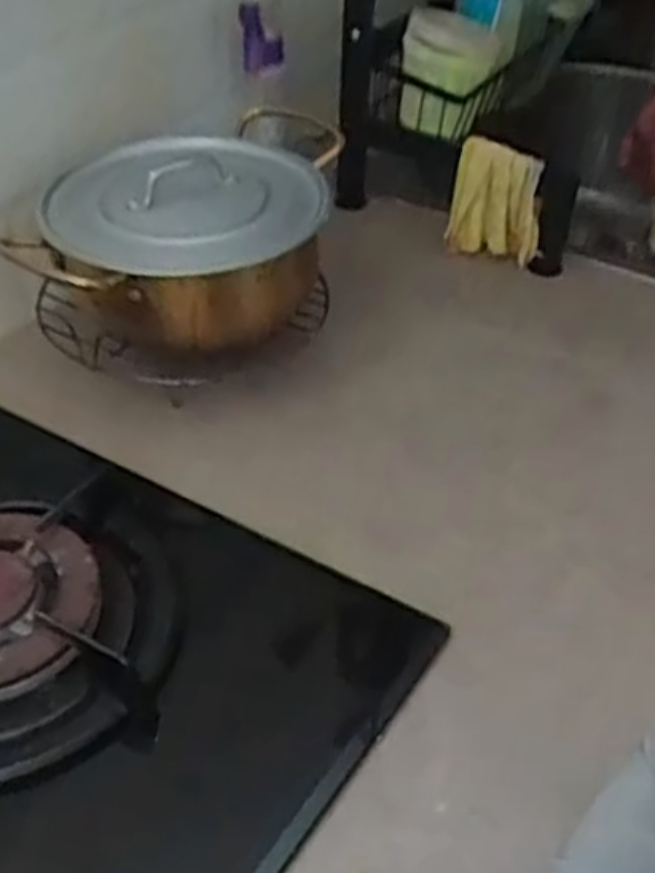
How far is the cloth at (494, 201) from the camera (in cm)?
85.8
